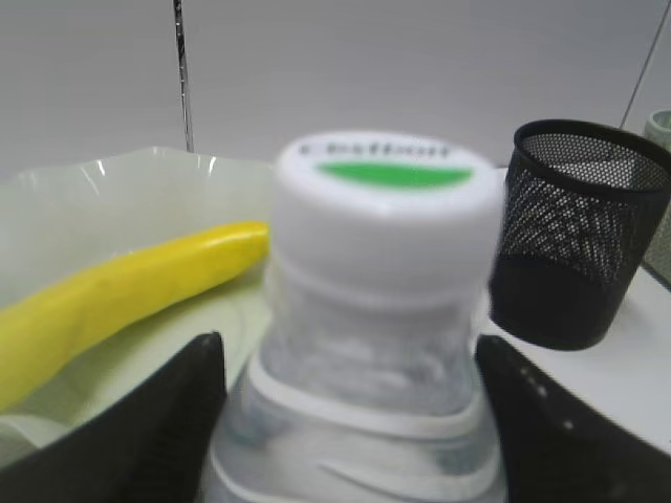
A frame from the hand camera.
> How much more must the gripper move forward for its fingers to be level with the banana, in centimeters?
~8.2 cm
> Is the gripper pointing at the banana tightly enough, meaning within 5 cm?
no
